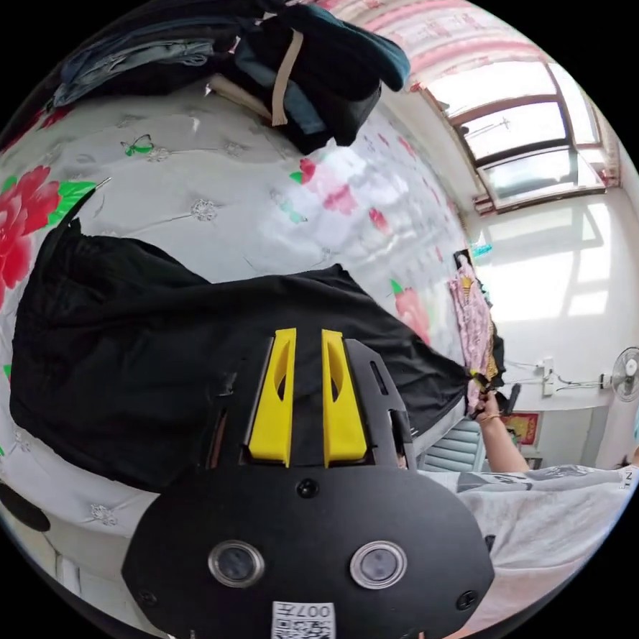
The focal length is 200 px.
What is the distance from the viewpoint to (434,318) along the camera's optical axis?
73.7cm

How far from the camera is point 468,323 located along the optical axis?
3.619 feet

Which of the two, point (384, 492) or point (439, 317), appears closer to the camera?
point (384, 492)

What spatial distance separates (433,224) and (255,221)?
3.849ft

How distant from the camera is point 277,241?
0.336 m

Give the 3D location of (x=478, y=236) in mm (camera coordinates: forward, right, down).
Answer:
(2224, 2253, -1205)

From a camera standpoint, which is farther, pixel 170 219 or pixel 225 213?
pixel 225 213

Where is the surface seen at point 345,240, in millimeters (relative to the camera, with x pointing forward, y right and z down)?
(455, 61, -186)

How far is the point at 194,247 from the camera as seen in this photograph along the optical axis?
0.803ft

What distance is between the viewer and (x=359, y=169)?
594mm

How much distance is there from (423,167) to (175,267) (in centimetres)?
226.5

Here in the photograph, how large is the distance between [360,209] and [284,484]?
61.9 cm

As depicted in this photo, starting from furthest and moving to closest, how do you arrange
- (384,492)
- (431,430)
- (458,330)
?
(458,330) > (431,430) > (384,492)

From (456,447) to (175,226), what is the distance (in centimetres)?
309.0

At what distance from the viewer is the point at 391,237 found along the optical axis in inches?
24.22

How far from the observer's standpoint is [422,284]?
0.709m

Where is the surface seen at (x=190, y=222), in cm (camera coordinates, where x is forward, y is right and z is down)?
(24.1, -18.7, -14.5)

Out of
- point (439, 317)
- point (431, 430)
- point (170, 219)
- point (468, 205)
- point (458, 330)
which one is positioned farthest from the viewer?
point (468, 205)

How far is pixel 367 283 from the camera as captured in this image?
1.567 ft

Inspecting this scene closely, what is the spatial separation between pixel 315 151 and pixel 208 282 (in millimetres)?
496

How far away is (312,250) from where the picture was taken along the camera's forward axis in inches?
15.13

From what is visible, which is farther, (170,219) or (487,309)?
(487,309)

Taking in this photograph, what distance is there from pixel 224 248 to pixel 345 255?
264 millimetres
